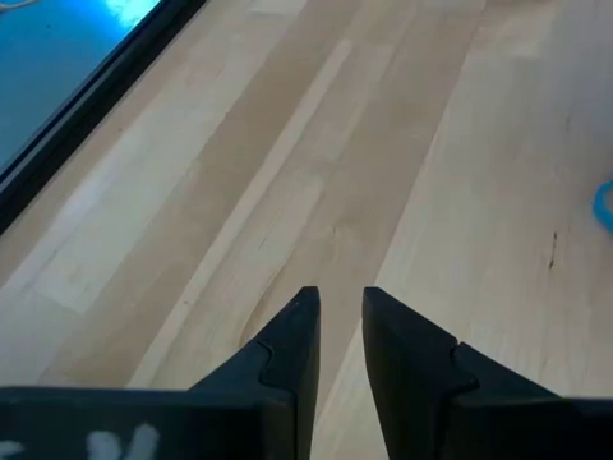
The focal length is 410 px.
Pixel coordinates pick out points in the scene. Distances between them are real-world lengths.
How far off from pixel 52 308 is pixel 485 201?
0.24 meters

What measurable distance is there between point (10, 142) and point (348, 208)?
78.90 inches

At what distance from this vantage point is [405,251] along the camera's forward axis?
0.21m

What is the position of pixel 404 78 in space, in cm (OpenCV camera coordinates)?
(6.6, -10.3, 28.4)

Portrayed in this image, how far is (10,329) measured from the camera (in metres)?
0.22

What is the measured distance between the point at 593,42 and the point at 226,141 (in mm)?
247

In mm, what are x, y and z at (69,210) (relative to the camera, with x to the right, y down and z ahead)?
(-157, -13, 266)

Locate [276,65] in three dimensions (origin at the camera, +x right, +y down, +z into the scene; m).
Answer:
(-0.023, -0.124, 0.313)

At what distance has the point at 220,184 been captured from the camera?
0.844 ft

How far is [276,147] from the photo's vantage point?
0.877 feet

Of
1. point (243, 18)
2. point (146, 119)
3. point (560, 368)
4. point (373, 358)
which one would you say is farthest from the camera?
point (243, 18)

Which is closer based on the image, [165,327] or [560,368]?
[560,368]

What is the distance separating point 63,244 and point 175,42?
0.20 meters

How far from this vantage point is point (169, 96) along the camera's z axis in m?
0.31

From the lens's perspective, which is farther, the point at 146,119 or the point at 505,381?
the point at 146,119

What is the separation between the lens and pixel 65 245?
0.25 metres

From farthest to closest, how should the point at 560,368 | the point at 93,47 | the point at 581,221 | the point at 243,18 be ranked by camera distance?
1. the point at 93,47
2. the point at 243,18
3. the point at 581,221
4. the point at 560,368

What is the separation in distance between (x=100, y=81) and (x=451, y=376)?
33.8cm

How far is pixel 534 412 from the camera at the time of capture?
4.0 cm

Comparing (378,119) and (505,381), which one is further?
(378,119)

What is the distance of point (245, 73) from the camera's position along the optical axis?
0.31 meters

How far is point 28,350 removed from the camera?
0.21 meters

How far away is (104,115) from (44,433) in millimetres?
328
